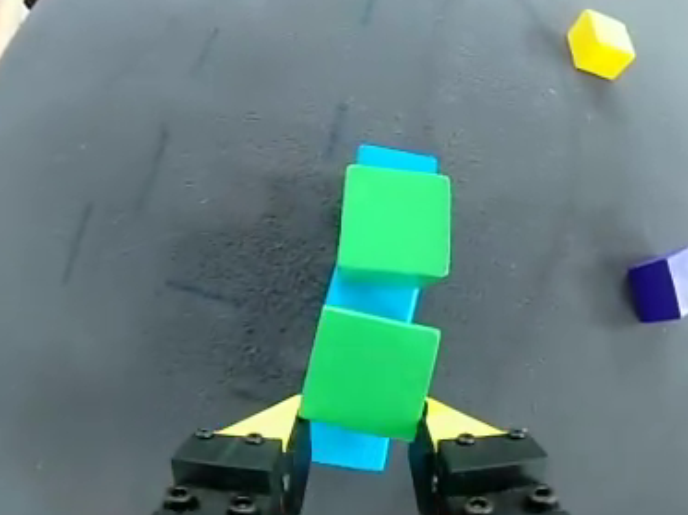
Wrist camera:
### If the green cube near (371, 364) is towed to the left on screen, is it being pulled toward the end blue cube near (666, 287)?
no

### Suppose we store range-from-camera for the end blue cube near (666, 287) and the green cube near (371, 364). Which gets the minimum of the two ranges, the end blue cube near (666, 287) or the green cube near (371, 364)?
the green cube

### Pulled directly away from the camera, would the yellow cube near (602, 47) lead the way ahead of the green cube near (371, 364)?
yes

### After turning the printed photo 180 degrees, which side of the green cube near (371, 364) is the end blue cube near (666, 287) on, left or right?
left

